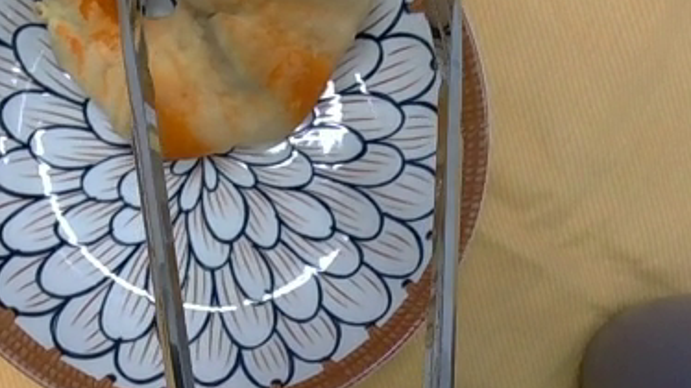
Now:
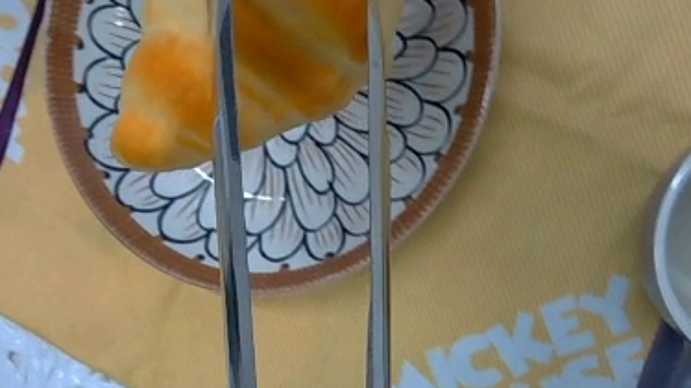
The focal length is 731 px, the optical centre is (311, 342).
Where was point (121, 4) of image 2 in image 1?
[3, 41]
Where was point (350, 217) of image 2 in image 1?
[295, 335]
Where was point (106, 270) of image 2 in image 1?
out of view
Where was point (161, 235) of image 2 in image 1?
[57, 348]
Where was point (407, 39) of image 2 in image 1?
[367, 143]
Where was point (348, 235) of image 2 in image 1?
[297, 360]
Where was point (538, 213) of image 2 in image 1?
[485, 337]
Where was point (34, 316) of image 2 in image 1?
out of view
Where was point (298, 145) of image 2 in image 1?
[231, 244]
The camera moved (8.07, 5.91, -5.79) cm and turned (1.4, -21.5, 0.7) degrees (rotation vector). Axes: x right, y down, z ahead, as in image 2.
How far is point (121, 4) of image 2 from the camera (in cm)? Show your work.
In image 1: (3, 41)
Lens distortion: small
With the camera's turn undone = (3, 41) rotated by (-1.4, 21.5, -0.7) degrees = (292, 86)
Parallax in x = 292 - 121 = 171 px
Pixels from centre = 292 - 311 = -19 px
Depth = (focal length * move right - pixels from centre * move ahead) / parallax = (731 * 8.07 - (-19) * (-5.79)) / 171 = (5899.17 - 110.01) / 171 = 5789.16 / 171 = 33.9 cm
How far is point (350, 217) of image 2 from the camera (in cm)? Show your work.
In image 1: (295, 335)
Lens distortion: small
With the camera's turn undone = (295, 335) rotated by (-1.4, 21.5, -0.7) degrees = (581, 352)
Parallax in x = 581 - 350 = 231 px
Pixels from centre = 581 - 311 = 270 px
Depth = (focal length * move right - pixels from centre * move ahead) / parallax = (731 * 8.07 - 270 * (-5.79)) / 231 = (5899.17 - (-1563.3)) / 231 = 7462.47 / 231 = 32.3 cm
